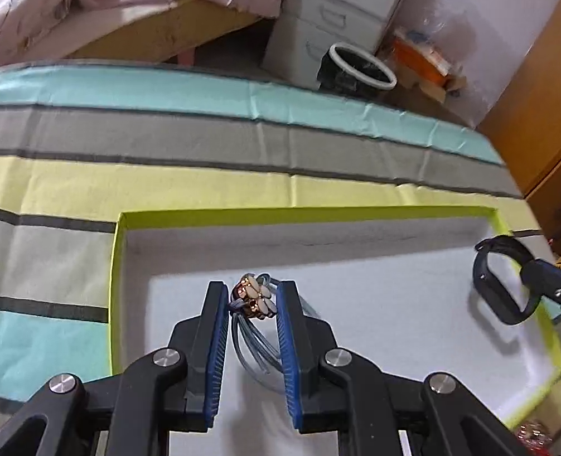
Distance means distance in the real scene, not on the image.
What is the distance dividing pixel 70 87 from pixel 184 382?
0.254m

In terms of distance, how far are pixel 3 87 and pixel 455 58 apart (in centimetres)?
167.6

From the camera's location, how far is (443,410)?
0.058m

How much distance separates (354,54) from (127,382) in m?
1.216

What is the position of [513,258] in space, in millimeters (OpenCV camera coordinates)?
(169, 25, 206)

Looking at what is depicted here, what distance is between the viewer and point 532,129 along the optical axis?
0.894 m

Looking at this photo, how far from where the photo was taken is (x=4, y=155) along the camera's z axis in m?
0.169

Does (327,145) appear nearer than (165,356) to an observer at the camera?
No

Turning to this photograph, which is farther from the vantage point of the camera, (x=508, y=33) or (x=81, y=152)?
(x=508, y=33)

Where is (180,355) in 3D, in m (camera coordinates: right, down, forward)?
(-0.023, 0.031, 0.075)

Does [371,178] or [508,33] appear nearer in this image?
[371,178]

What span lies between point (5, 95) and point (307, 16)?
1138mm

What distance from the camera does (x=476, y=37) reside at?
3.933 ft

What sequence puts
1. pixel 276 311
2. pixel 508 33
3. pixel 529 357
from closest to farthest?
pixel 276 311
pixel 529 357
pixel 508 33

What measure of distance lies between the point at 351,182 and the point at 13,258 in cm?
23.3

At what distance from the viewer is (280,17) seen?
111.0cm

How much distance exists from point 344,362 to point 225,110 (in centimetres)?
22.7

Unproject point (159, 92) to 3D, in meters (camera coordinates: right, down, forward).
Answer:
(-0.096, -0.107, 0.245)

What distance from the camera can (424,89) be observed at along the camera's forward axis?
1.252 m

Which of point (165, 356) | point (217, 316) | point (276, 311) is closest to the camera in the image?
point (165, 356)

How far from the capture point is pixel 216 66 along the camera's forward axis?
3.951ft

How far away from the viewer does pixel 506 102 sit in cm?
121.6

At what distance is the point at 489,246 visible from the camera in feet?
0.684
